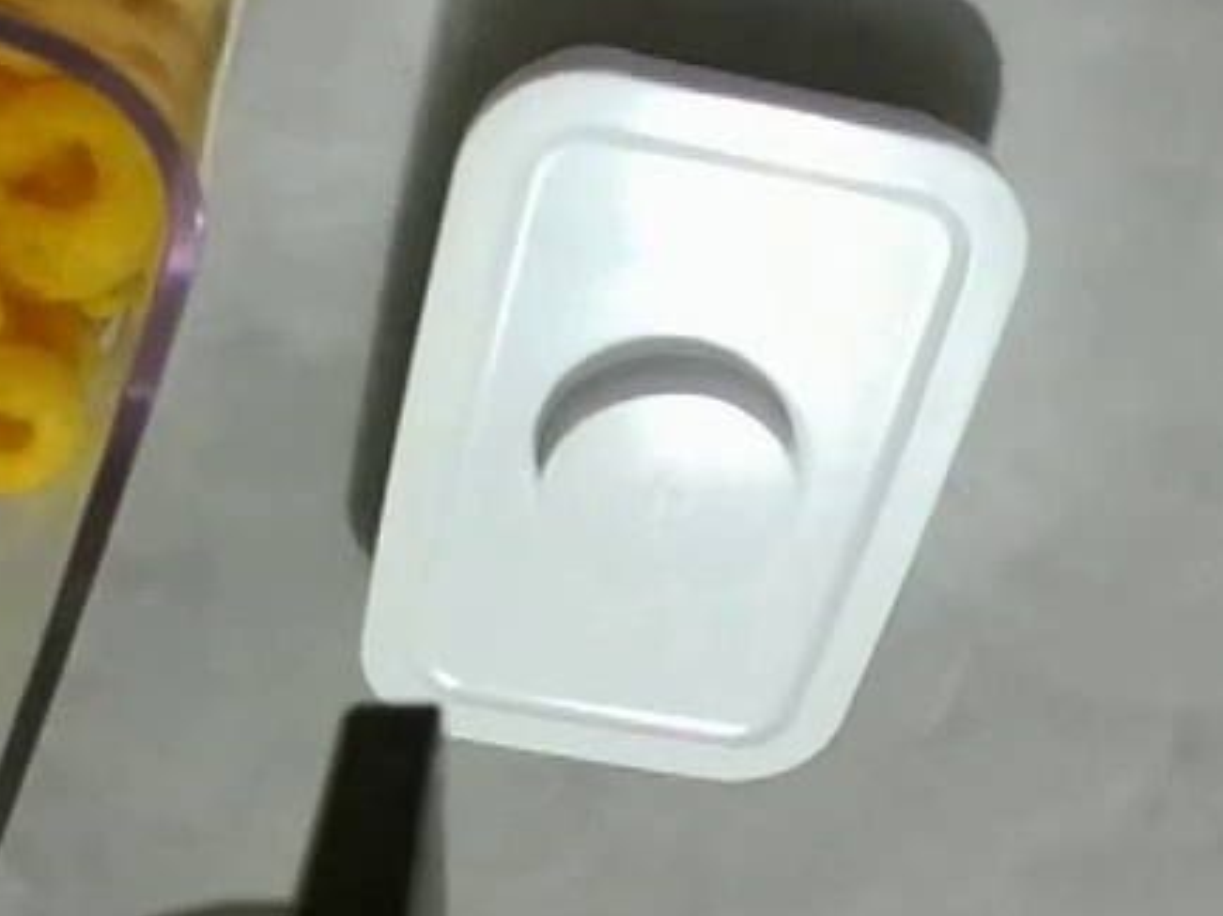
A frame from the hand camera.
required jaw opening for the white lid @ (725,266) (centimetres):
11
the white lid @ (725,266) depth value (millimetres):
385
